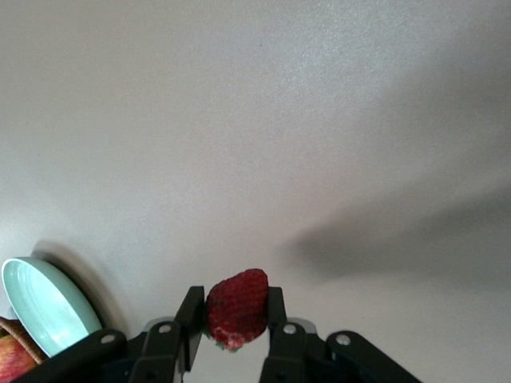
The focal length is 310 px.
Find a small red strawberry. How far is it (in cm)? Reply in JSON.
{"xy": [236, 318], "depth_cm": 13.7}
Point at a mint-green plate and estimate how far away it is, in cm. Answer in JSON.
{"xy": [57, 315], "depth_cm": 42.5}
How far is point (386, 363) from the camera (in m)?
0.10
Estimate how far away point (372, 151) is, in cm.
15.8
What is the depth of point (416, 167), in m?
0.15
